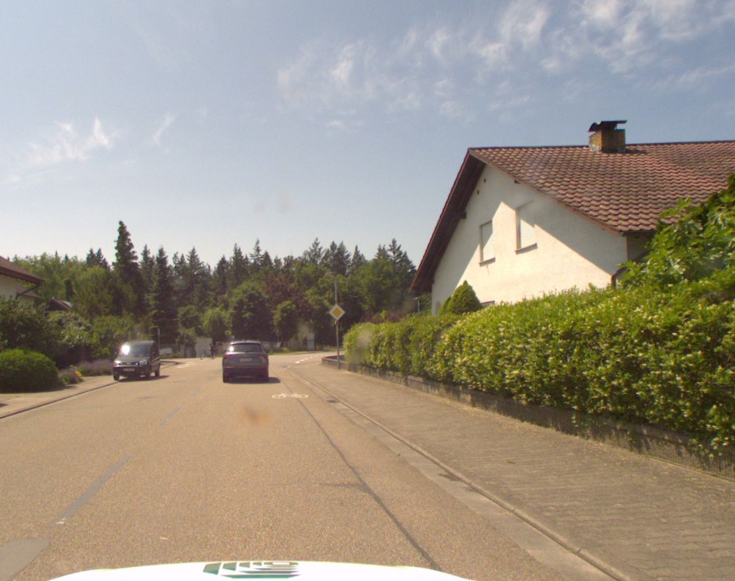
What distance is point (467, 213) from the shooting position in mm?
23706

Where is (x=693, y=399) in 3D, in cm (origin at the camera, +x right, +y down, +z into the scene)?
(363, 130, 766)

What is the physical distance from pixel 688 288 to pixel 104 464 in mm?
7106

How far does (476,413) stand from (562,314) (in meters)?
3.20

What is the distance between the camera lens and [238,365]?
20865mm

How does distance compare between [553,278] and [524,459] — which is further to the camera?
[553,278]

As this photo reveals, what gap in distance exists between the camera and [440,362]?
1383cm

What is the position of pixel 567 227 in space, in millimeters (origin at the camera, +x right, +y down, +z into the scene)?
(4985, -1554, 17034)

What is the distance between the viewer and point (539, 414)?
32.8ft

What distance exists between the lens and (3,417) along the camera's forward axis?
38.7 ft

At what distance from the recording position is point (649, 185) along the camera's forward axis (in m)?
17.2

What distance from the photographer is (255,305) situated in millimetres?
74232

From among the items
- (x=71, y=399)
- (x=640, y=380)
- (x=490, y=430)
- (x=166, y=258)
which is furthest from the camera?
(x=166, y=258)

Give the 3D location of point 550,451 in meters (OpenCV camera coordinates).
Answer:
(2.18, 2.02, 7.81)

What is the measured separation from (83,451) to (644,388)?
7.20m

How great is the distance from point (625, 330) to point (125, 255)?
155ft

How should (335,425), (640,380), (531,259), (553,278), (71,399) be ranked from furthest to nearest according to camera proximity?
1. (531,259)
2. (553,278)
3. (71,399)
4. (335,425)
5. (640,380)

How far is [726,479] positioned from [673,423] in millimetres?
752

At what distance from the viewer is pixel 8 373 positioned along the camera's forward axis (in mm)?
17774

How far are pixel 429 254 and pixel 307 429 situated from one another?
17.1 m

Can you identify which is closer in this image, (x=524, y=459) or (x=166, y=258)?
(x=524, y=459)

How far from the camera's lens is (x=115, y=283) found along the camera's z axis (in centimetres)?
4461

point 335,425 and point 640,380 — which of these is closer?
point 640,380
